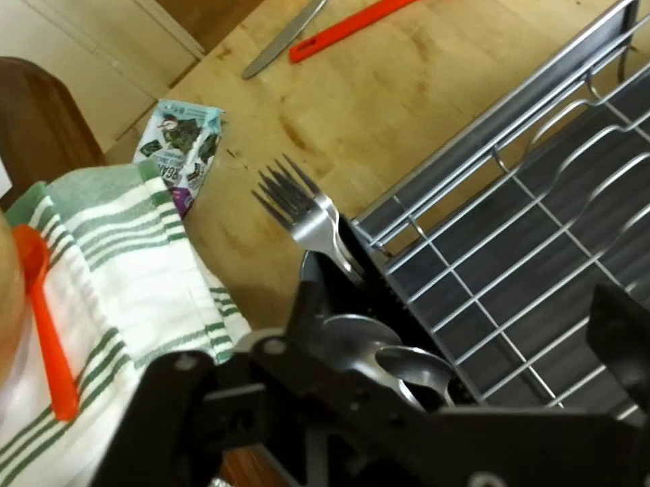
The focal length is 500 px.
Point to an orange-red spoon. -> [52, 339]
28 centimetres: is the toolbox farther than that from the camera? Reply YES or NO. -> I can't spot any toolbox.
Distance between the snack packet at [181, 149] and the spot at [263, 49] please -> 16 centimetres
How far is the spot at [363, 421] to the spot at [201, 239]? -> 51 centimetres
